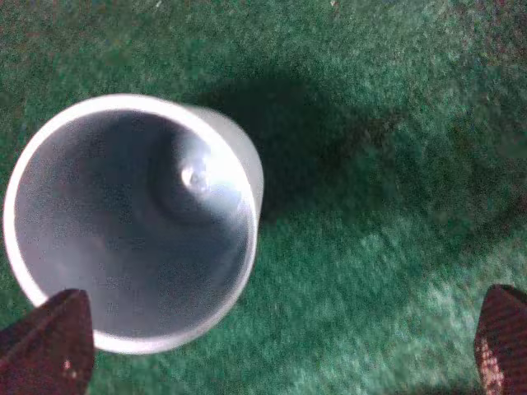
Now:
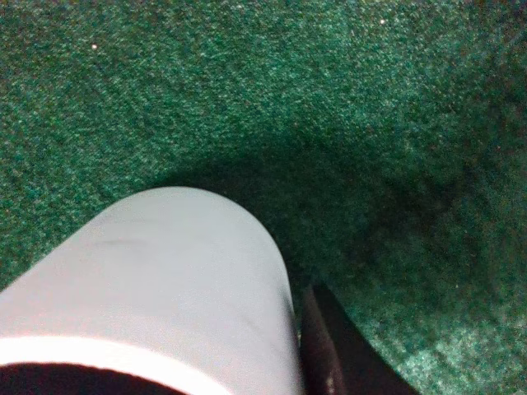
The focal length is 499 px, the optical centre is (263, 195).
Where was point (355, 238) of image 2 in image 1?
[328, 148]
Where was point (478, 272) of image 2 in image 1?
[413, 177]
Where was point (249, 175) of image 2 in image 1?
[256, 100]
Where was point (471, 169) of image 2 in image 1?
[410, 102]
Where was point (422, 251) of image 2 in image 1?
[375, 160]
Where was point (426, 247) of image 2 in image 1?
[377, 157]
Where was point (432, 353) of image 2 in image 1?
[379, 234]
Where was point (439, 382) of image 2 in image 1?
[383, 256]
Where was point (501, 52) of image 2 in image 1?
[433, 20]
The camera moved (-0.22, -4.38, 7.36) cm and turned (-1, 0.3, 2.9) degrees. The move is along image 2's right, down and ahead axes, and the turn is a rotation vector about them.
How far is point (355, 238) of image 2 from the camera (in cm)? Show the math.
In image 1: (328, 148)
Lens distortion: small
Corrected for the turn = (328, 148) rotated by (1, -0.3, -2.9) degrees = (323, 136)
Parallax in y = 136 - 238 = -102 px
Pixels from centre = 136 - 195 = -59 px
Depth = (focal length * move down - pixels from centre * move ahead) / parallax = (499 * (-4.38) - (-59) * 7.36) / (-102) = (-2185.62 - (-434.24)) / (-102) = -1751.38 / (-102) = 17.2 cm
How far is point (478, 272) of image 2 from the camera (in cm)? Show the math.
In image 1: (413, 177)
Lens distortion: small
Corrected for the turn = (413, 177) rotated by (1, -0.3, -2.9) degrees = (409, 161)
Parallax in y = 161 - 272 = -111 px
Pixels from centre = 161 - 195 = -34 px
Depth = (focal length * move down - pixels from centre * move ahead) / parallax = (499 * (-4.38) - (-34) * 7.36) / (-111) = (-2185.62 - (-250.24)) / (-111) = -1935.38 / (-111) = 17.4 cm
